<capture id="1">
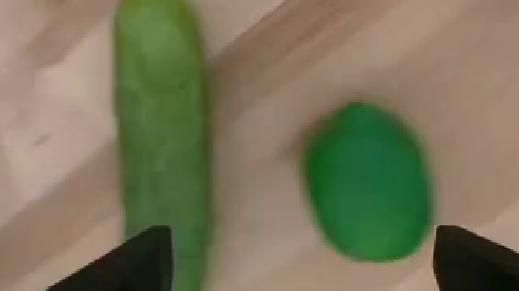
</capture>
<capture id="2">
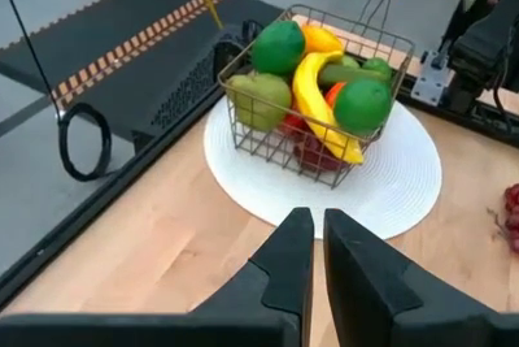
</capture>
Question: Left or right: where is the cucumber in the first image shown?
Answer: left

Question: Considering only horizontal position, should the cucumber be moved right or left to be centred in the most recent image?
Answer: left

